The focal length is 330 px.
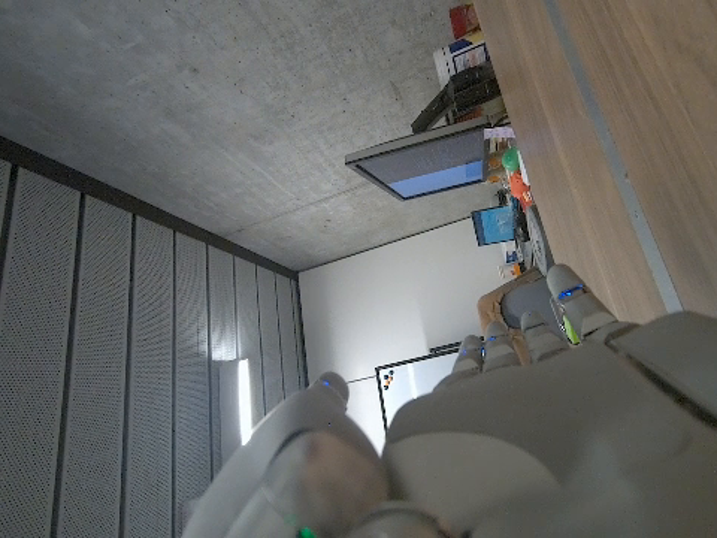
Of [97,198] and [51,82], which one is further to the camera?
[97,198]

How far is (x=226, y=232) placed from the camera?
2121mm

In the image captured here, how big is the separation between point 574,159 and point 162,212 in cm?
195.2

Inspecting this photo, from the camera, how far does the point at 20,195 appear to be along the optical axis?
1.357 meters

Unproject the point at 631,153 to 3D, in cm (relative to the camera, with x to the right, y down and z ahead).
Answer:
(17.4, -6.8, 19.2)

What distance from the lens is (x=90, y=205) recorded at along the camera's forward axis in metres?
1.550

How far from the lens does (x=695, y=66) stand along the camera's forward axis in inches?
5.05

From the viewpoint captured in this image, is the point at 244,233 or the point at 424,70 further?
the point at 244,233

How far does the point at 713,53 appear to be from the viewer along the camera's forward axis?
119 millimetres

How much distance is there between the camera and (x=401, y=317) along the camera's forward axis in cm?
236.6

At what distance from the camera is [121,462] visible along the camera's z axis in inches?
54.09

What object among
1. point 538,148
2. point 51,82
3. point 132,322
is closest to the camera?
point 538,148

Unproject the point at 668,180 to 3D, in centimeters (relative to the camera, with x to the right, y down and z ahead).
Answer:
(17.0, -4.5, 16.1)

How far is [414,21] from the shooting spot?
3.526 feet

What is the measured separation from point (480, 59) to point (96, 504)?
1.846 meters

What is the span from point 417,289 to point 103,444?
5.818ft

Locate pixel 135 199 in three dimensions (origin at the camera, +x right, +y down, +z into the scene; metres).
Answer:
(-1.023, -0.293, 1.733)

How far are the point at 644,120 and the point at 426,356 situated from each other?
186.0 centimetres

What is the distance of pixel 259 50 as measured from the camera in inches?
44.51

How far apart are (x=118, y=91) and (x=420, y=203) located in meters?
1.467

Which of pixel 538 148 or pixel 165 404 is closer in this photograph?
pixel 538 148

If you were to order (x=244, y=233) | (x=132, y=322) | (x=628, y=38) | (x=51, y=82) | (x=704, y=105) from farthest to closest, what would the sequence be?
1. (x=244, y=233)
2. (x=132, y=322)
3. (x=51, y=82)
4. (x=628, y=38)
5. (x=704, y=105)

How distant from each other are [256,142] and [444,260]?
1430 mm
